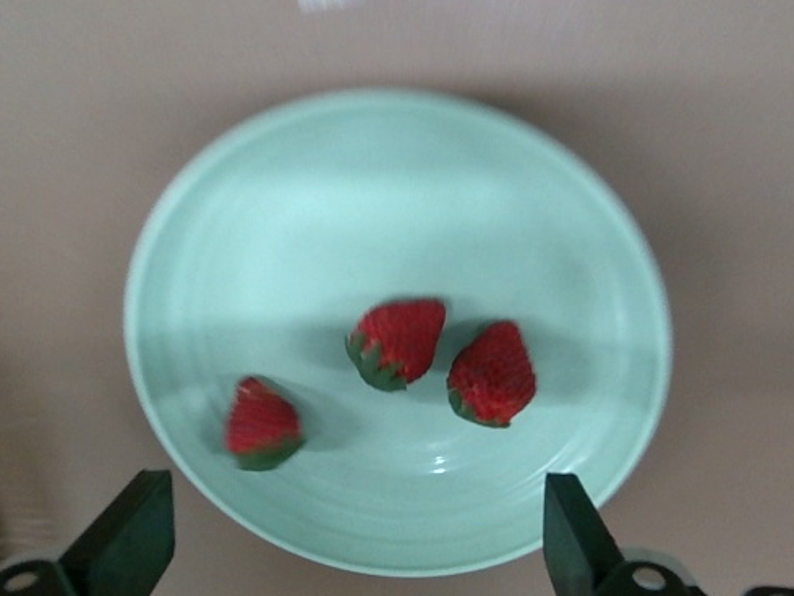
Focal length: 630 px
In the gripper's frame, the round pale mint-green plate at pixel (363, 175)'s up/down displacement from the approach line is 83 mm up.
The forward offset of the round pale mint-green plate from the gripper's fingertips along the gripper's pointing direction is 68 mm.
